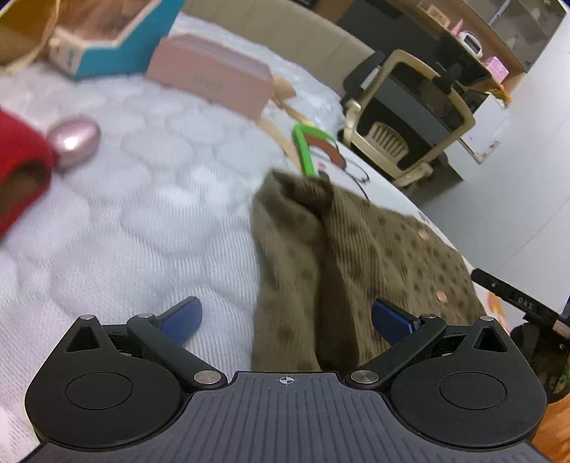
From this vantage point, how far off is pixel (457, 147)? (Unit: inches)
50.7 inches, roughly.

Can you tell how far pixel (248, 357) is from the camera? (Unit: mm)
About 149 millimeters.

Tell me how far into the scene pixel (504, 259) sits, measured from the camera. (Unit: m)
It's roughly 0.883 meters from the lens.

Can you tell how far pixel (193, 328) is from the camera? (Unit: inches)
I'd estimate 4.8 inches.

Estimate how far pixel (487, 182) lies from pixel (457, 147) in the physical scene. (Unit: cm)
They're about 27.3 centimeters apart.

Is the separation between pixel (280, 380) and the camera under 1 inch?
No

